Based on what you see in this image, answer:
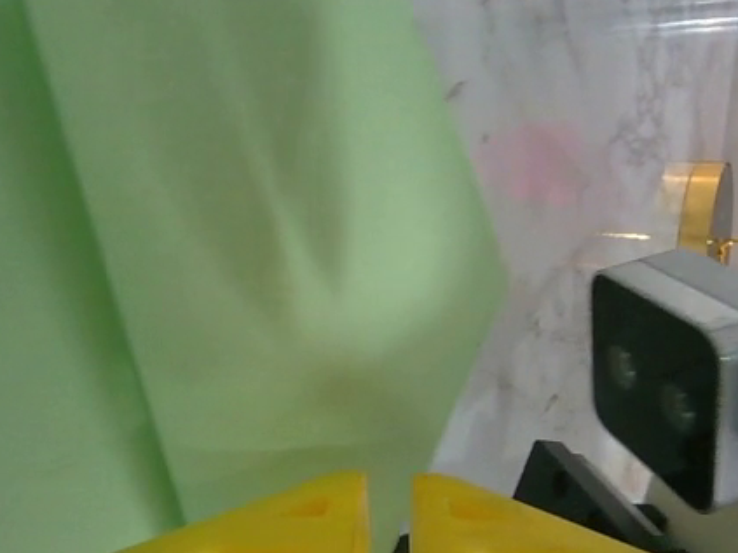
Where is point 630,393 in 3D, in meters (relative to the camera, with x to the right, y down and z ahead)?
(0.057, 0.026, 0.147)

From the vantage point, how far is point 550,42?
0.775ft

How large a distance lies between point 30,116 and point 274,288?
0.053 m

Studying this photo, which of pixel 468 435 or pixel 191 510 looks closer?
pixel 191 510

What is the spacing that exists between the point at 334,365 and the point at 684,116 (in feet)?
1.342

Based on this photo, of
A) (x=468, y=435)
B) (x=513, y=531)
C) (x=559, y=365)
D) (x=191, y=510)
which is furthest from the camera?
(x=559, y=365)

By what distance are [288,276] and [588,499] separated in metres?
0.094

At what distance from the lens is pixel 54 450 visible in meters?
0.095

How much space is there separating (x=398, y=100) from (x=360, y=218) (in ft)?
0.100

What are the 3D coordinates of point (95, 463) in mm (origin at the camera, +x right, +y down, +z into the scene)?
(-40, 28, 100)

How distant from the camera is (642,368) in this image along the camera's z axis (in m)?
0.140

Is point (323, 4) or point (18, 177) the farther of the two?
point (323, 4)

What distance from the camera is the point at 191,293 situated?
0.112 m

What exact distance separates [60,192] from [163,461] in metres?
0.046

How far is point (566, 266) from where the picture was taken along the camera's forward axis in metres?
0.277

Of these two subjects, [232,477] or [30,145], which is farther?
[232,477]

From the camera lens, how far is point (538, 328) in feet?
0.840

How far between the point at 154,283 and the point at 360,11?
0.074 metres

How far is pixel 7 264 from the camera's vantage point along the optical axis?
87 millimetres

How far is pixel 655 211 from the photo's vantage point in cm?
41.3

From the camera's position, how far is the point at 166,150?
0.106 m

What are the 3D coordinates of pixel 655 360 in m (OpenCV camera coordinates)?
(0.058, 0.017, 0.136)

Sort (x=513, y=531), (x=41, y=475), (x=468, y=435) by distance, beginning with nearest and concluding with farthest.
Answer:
1. (x=513, y=531)
2. (x=41, y=475)
3. (x=468, y=435)
